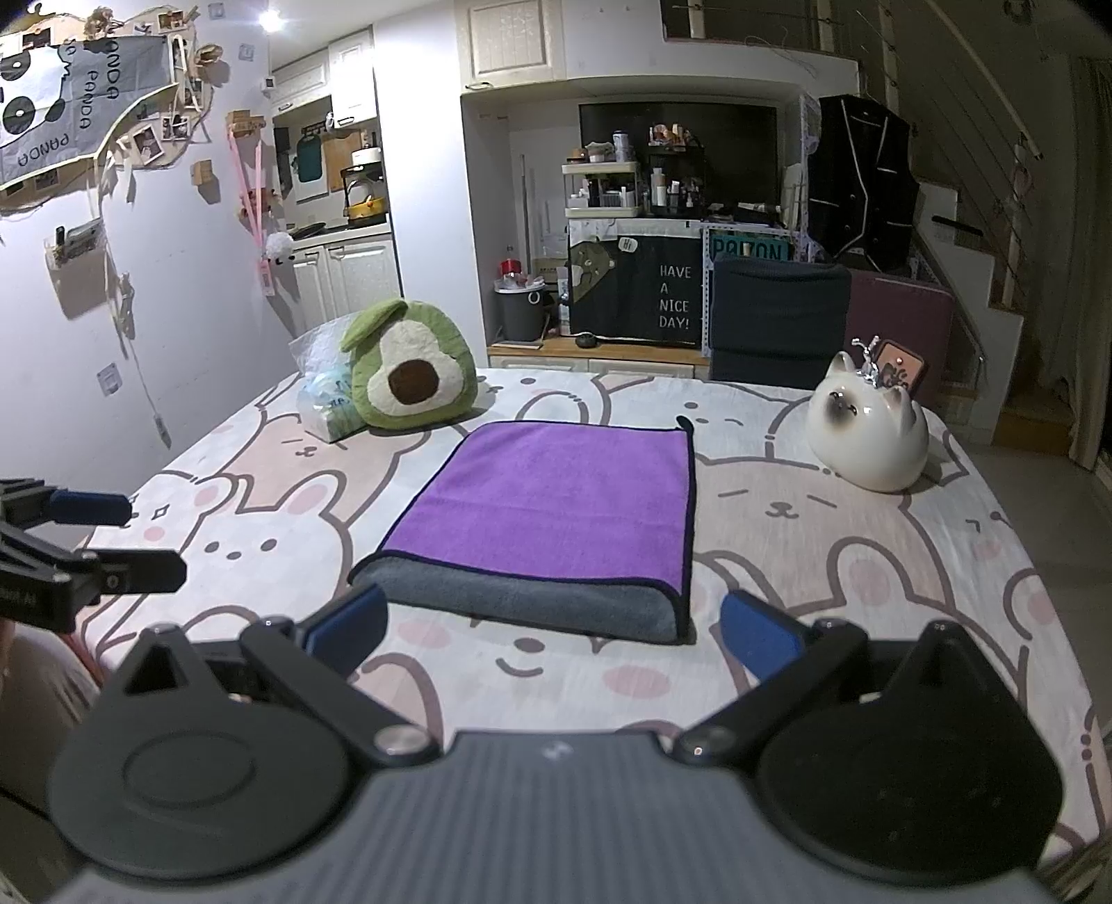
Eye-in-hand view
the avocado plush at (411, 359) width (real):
16.8 cm
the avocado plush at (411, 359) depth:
67.7 cm
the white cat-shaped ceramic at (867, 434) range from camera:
49.6 cm
